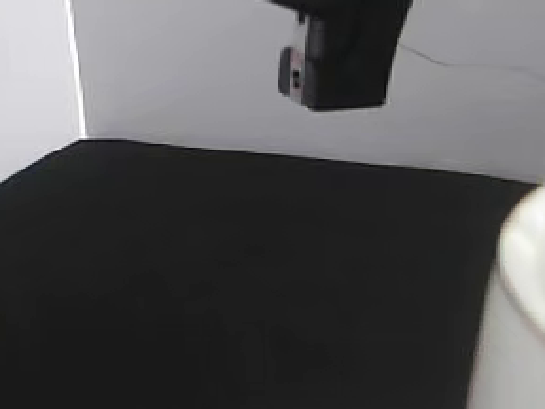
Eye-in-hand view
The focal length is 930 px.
**Question:** I'm checking: the spot at pixel (16, 35) further than 30 cm from the camera?
**Answer:** Yes

**Question:** For the spot at pixel (152, 260) and the spot at pixel (436, 118), whose distance to the camera is larger?
**Answer:** The spot at pixel (436, 118)

**Question:** Distance of the spot at pixel (176, 307) from the lens? Round it.
**Answer:** 52 cm

**Question:** Okay, the spot at pixel (438, 97) versus the spot at pixel (377, 362): which one's closer to the camera?
**Answer:** The spot at pixel (377, 362)

**Question:** Along the viewing direction, how far away is the spot at pixel (6, 216)? Round it.
**Answer:** 65 cm

